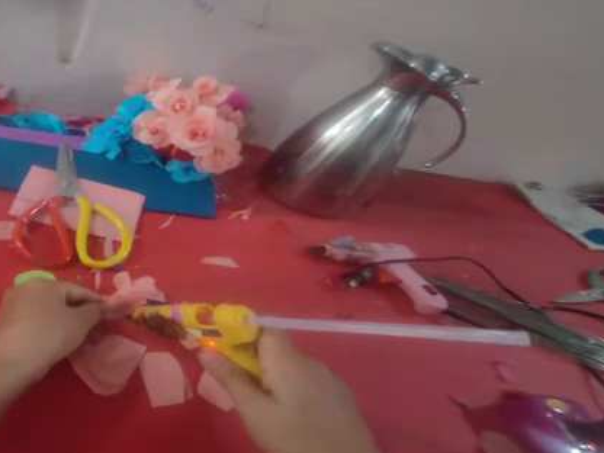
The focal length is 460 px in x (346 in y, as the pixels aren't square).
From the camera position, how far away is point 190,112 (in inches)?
19.63

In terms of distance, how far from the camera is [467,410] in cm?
49.2

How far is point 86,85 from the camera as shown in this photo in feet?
1.849

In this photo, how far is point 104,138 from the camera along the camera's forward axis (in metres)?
0.508

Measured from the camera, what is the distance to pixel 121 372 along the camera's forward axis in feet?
1.098

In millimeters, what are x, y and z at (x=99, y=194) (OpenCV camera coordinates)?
(-204, -42, 463)

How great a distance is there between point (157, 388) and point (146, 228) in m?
0.215

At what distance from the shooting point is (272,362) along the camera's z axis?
309 mm

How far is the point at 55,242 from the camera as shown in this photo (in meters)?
0.394

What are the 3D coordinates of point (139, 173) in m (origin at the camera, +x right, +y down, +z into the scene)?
(-0.178, -0.081, 0.524)

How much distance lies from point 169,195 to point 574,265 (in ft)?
1.902

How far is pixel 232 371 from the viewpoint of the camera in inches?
12.66

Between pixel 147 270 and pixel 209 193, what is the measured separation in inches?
7.01

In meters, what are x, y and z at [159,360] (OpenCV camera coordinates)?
(-0.105, 0.141, 0.362)

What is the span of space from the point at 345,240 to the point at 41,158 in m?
0.371

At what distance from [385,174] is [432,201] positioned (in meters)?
0.185

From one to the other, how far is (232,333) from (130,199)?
0.839 ft

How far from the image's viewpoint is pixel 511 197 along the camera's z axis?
0.976 meters
